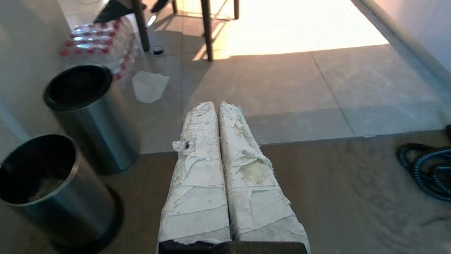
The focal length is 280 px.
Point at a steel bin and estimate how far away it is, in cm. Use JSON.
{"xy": [60, 215], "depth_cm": 63.5}
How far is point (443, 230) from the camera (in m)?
0.759
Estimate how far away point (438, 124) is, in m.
0.994
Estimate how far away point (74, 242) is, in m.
0.749
